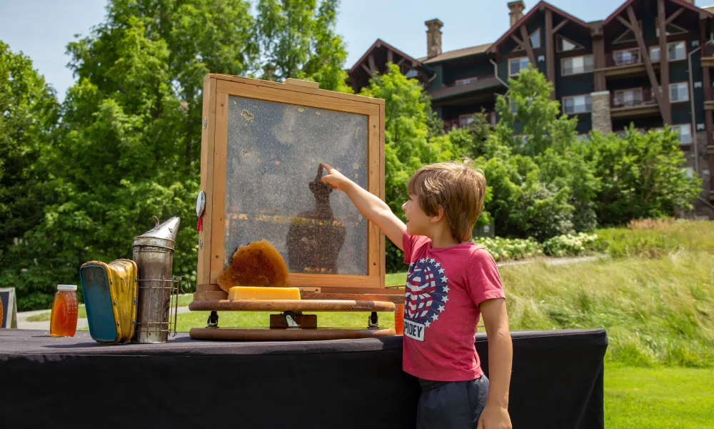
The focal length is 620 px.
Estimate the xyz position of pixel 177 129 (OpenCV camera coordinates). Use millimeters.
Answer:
(-4762, -2244, 16312)

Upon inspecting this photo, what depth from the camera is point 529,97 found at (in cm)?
2866

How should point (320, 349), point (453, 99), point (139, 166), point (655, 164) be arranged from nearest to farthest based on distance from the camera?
1. point (320, 349)
2. point (139, 166)
3. point (655, 164)
4. point (453, 99)

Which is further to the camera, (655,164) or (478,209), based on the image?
(655,164)

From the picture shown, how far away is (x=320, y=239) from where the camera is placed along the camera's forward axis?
10.3 ft

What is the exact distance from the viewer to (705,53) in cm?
3212

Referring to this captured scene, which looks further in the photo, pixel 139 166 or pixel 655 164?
pixel 655 164

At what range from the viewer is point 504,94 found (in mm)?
35500

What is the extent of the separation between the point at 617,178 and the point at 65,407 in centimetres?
2737

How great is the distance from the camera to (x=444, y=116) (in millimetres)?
37656

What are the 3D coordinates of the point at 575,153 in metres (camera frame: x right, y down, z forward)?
(9.35, -2.62, 26.36)

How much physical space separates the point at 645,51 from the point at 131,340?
35699 millimetres

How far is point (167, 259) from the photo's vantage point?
2.37 m

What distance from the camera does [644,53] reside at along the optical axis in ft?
107

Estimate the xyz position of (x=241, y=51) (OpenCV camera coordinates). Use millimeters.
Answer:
(-3398, -4786, 18125)

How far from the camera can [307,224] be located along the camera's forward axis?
312 centimetres

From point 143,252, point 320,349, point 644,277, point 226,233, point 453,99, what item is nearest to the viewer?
point 320,349

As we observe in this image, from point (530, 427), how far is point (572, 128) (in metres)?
27.4

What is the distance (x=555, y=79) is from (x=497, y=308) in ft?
117

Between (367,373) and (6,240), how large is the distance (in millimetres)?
21527

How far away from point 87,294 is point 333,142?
1.50 meters

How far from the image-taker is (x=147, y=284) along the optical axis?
231 cm
